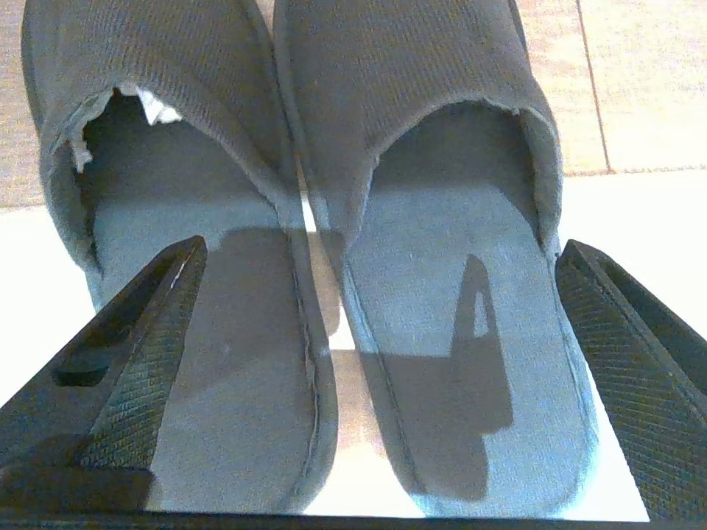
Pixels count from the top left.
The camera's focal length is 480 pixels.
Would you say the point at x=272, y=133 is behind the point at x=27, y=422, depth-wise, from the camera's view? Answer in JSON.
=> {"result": true}
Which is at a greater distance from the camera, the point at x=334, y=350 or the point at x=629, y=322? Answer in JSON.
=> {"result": "point at x=334, y=350"}
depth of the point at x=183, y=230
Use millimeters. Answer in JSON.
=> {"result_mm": 212}
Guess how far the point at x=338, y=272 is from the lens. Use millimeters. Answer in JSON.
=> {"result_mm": 207}
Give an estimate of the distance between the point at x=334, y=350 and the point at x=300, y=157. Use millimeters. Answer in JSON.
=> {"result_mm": 91}
